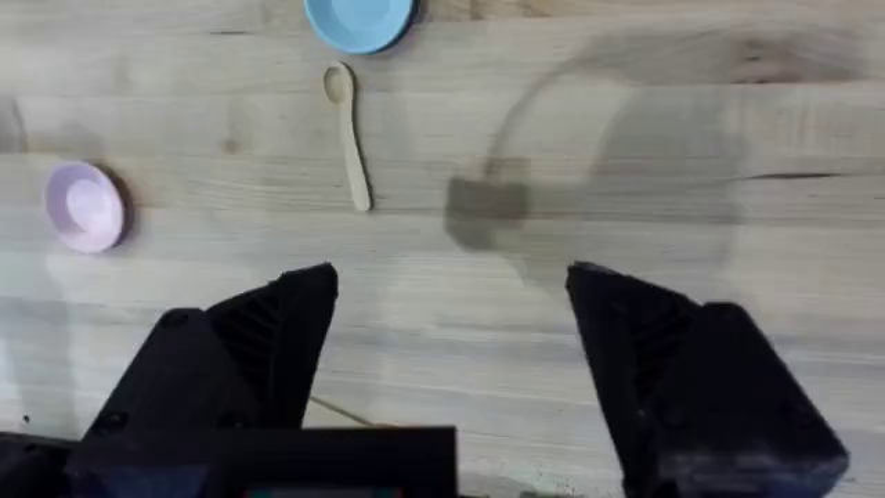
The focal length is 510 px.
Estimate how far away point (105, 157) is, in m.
0.43
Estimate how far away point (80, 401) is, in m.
0.50
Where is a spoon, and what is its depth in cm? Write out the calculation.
Pixel: (347, 134)
Opposite edges: (335, 62), (357, 207)
Span in the image = sqrt((357 - 335)**2 + (207 - 62)**2) = 147 px
True span ~ 10.7 cm
Distance = focal length * true span / span in the image = 510 * 10.7 / 147 = 37.1 cm
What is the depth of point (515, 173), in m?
0.36
